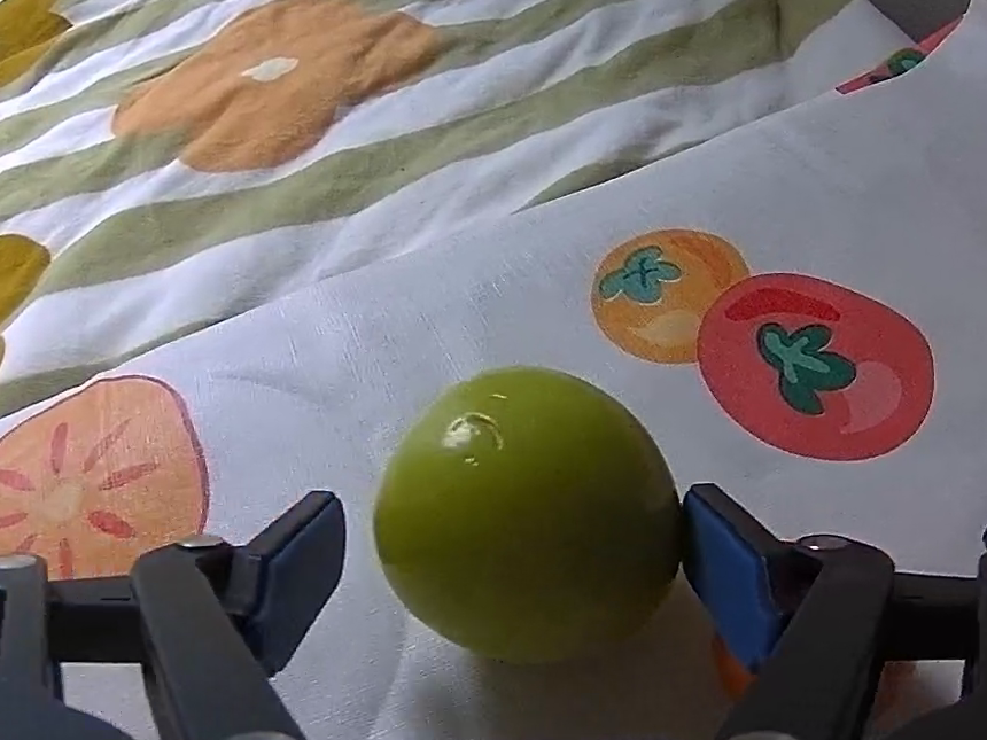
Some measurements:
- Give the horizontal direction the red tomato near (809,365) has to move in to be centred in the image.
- Left.
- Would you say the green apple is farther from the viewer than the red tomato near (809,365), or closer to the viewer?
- Closer.
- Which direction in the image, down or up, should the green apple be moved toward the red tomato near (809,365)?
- Up.
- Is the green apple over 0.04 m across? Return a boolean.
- True
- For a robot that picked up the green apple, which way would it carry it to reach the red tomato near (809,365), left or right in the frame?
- Right.
